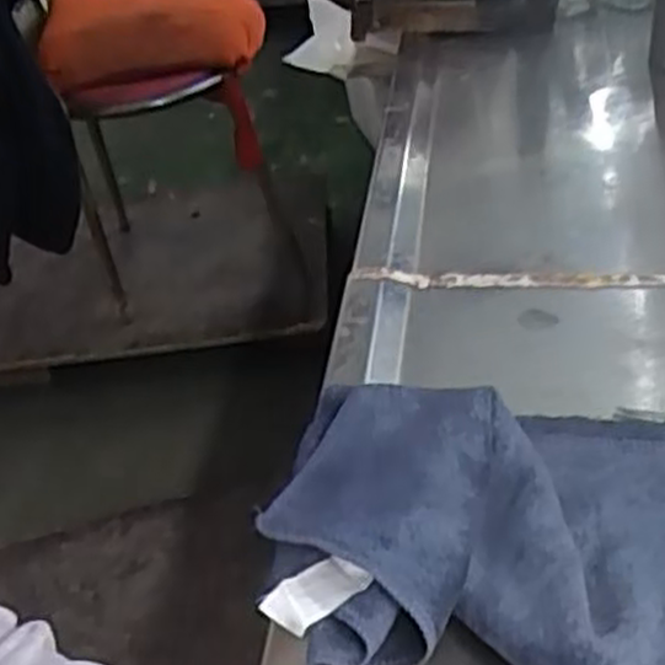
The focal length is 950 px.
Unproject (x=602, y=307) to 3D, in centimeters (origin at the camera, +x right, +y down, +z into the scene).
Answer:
(17.3, -1.6, 59.9)

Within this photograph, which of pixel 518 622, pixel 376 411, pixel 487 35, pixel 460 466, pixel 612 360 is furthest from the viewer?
pixel 487 35

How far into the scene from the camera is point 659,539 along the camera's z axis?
42.5cm

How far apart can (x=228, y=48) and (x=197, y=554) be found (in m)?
0.82

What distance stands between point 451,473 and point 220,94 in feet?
3.98

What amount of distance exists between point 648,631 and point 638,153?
0.50 metres

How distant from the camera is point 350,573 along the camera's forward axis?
0.40 m

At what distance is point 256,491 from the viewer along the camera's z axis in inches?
51.94

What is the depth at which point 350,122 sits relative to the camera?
2522 mm

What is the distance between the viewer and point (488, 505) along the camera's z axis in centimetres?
42.5

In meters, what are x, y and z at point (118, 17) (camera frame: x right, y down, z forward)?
(-0.358, -0.528, 1.633)

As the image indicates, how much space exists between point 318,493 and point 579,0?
0.81m

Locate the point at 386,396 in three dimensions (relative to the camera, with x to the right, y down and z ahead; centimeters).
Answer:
(2.8, 3.3, 49.2)

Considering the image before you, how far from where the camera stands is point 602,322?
58.8 centimetres

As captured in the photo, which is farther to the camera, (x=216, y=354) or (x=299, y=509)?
(x=216, y=354)

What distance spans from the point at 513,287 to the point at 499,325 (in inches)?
1.38

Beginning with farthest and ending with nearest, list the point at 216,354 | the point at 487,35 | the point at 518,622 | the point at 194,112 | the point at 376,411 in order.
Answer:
the point at 194,112 → the point at 216,354 → the point at 487,35 → the point at 376,411 → the point at 518,622

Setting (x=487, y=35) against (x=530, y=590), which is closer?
(x=530, y=590)

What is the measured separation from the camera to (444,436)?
1.438 feet

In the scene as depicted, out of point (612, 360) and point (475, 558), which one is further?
point (612, 360)

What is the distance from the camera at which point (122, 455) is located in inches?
66.80

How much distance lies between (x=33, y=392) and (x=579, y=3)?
3.749 feet

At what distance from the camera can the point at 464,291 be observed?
0.63m
